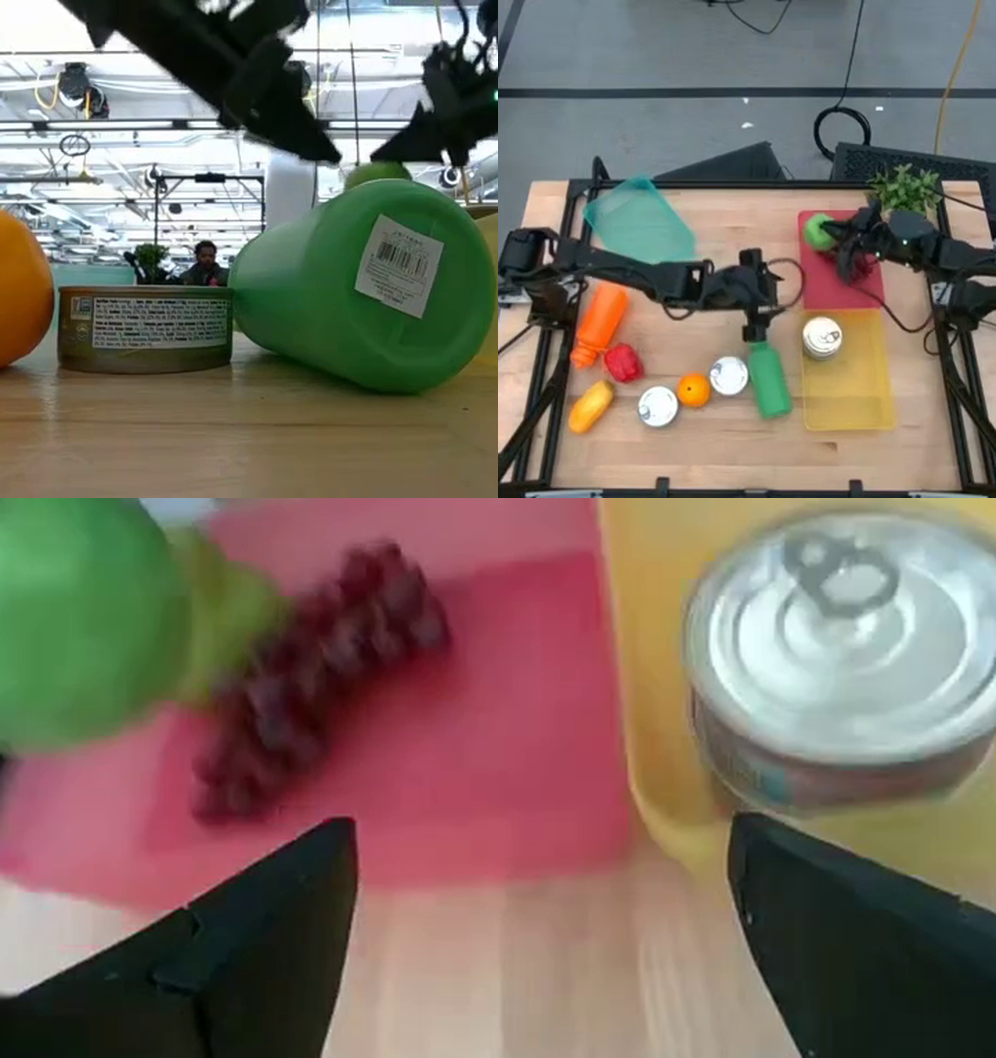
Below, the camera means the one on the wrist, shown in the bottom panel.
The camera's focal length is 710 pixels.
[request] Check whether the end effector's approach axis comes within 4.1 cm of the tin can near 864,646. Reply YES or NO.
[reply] NO.
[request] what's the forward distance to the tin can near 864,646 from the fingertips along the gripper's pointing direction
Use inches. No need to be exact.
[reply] 3 in more.
